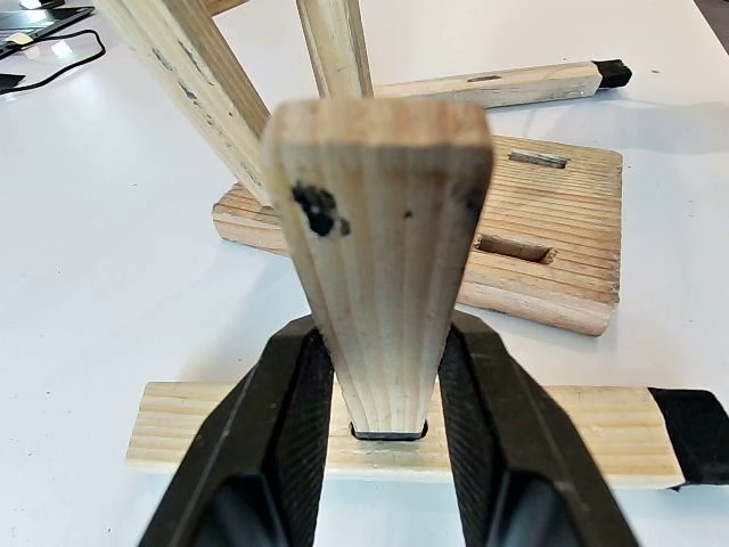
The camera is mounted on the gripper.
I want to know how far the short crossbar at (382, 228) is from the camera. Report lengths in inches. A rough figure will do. Roughly 2 in.
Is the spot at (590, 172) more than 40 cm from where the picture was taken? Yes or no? No.
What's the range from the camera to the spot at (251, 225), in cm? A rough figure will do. Roughly 21 cm.
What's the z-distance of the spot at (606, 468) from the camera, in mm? Roughly 124 mm.
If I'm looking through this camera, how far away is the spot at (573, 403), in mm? Roughly 138 mm.
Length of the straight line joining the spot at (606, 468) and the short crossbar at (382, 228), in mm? Roughly 131 mm.
